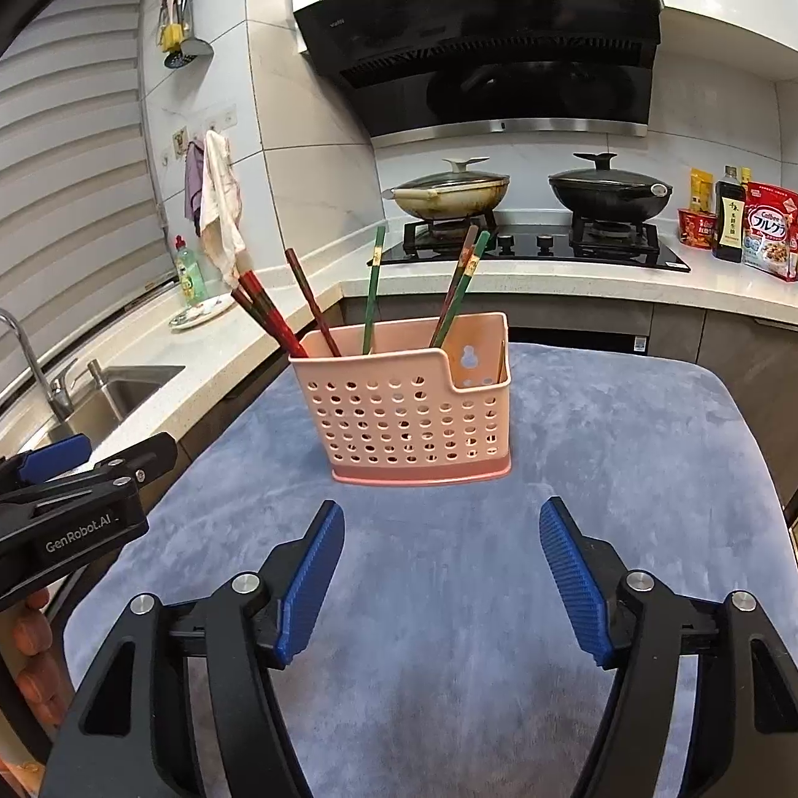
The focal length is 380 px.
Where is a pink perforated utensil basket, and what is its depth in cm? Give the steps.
Location: (403, 414)
Edge pixels: (310, 411), (508, 395)
Size in pixels = sqrt((508 - 310)^2 + (411 - 395)^2) = 199 px
Physical size: about 17.9 cm
Depth = focal length * physical size / size in pixels = 380 * 17.9 / 199 = 34.2 cm
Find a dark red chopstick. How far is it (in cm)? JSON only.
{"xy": [291, 256], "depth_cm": 30.9}
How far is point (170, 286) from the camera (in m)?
0.914
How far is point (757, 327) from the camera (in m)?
0.583
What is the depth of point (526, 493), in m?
0.349
